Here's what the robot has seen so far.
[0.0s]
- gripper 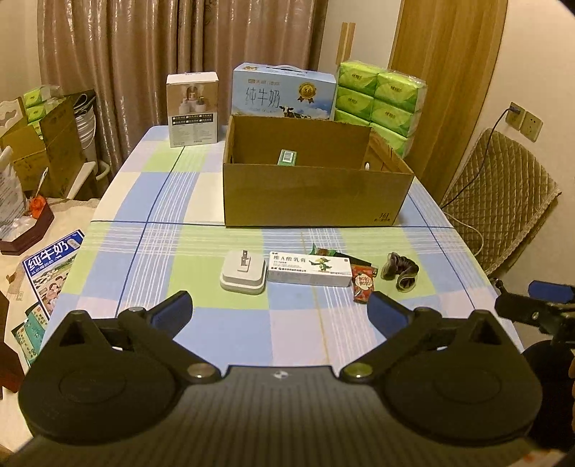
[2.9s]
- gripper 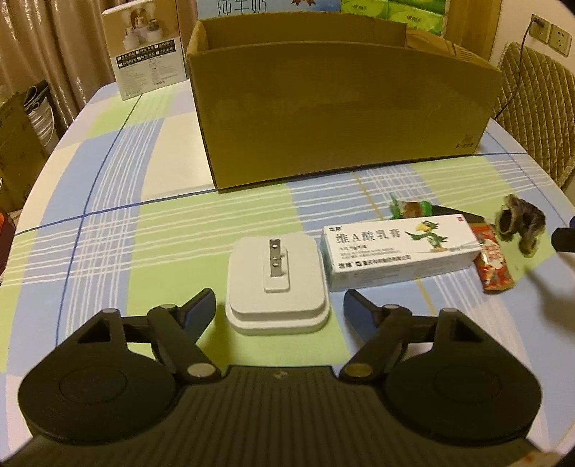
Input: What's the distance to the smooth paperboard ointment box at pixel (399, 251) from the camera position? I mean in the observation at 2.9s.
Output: 16.8 centimeters.
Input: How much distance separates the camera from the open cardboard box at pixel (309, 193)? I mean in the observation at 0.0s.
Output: 43.5 centimeters.
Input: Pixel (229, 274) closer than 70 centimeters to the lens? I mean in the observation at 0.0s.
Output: Yes.
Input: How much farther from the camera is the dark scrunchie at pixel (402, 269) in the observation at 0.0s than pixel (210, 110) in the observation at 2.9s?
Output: 23.7 centimeters.
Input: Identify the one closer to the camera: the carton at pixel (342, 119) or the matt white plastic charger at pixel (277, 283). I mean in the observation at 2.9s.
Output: The matt white plastic charger.
